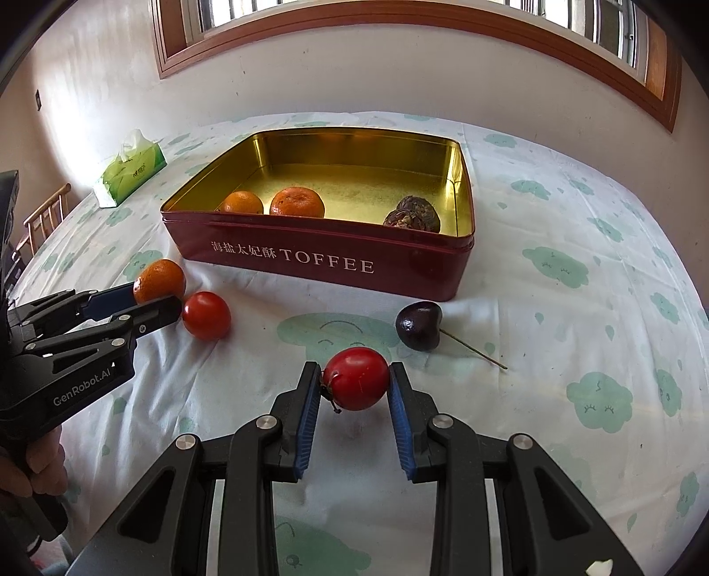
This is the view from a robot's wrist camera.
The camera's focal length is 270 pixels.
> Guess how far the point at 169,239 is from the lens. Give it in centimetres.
22.8 centimetres or so.
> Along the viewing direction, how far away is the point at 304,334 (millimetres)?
The camera is 159 millimetres from the point at 304,334.
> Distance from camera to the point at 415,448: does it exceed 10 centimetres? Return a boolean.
false
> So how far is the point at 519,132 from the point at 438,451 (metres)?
Roughly 0.694 metres in a straight line.
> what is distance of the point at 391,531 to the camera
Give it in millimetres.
Roughly 91 millimetres from the viewpoint.
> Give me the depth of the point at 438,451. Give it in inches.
It's about 2.7 inches away.
